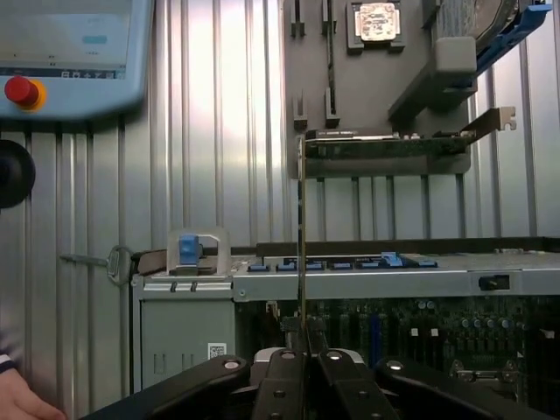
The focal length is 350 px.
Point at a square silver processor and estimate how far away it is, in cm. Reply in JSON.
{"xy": [380, 21], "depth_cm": 38.4}
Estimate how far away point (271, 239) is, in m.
0.401
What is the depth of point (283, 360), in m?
0.103
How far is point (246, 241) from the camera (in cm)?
40.2
